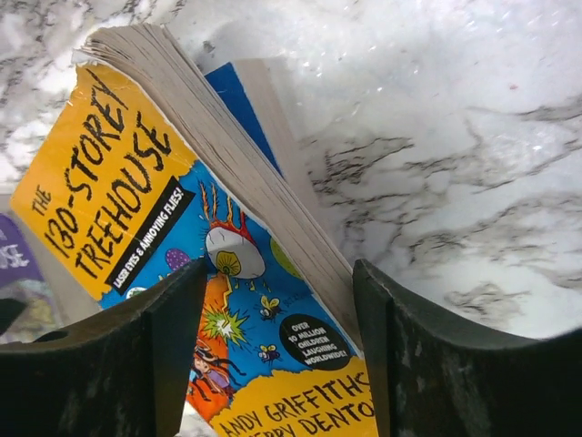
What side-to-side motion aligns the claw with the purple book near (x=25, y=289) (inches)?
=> 7.3 in to the left.
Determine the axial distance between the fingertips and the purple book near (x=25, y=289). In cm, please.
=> Approximately 4.4 cm.
